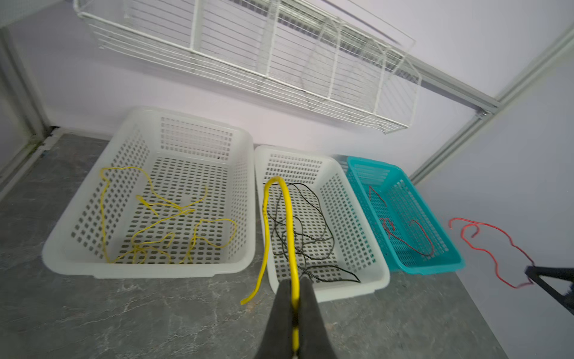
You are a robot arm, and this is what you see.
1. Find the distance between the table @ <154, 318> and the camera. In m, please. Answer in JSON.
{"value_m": 0.331}
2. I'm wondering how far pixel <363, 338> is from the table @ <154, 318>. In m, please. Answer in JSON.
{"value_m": 0.396}
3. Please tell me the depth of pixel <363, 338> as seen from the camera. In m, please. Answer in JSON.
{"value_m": 0.425}
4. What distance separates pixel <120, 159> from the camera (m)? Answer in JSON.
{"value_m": 0.386}
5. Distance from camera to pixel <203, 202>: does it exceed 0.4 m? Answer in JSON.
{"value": true}
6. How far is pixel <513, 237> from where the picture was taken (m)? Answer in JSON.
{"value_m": 0.592}
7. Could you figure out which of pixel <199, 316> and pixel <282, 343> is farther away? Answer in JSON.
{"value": "pixel <199, 316>"}
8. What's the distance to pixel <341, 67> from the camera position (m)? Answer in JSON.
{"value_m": 0.502}
